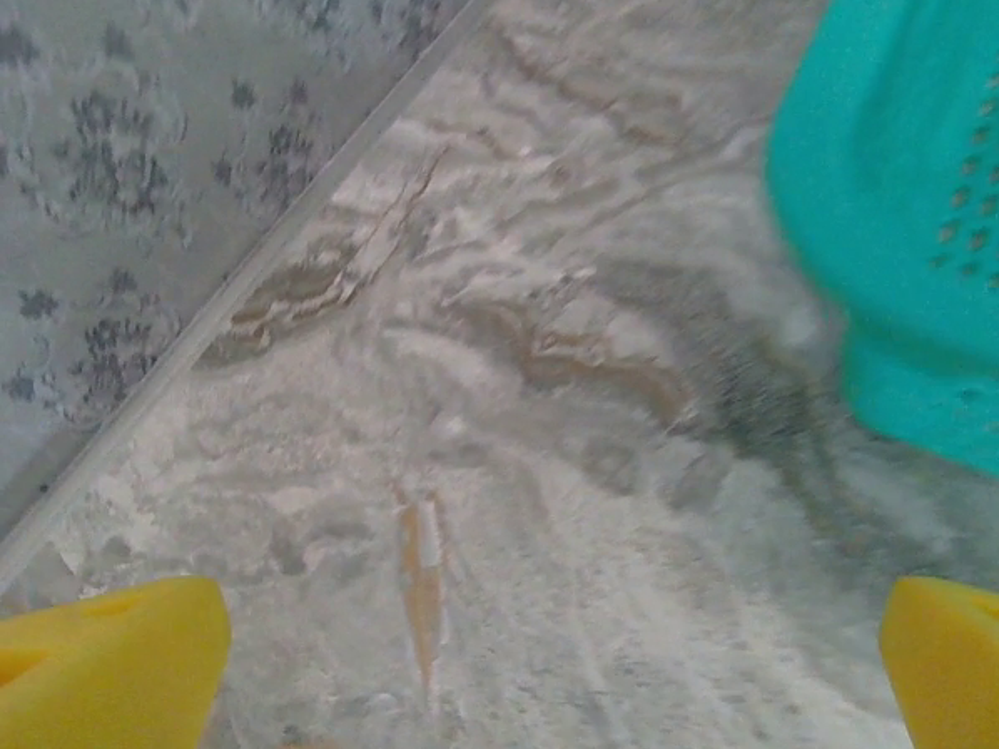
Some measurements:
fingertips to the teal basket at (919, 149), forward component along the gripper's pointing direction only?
168 millimeters in the pointing direction.

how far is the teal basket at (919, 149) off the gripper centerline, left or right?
Roughly 127 millimeters right for the teal basket at (919, 149).

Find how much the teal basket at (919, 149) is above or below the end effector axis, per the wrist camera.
Nudge it 43 millimeters up.

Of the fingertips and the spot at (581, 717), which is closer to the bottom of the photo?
The spot at (581, 717) is closer to the bottom edge than the fingertips.

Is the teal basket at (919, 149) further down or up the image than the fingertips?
The teal basket at (919, 149) is further up in the image.

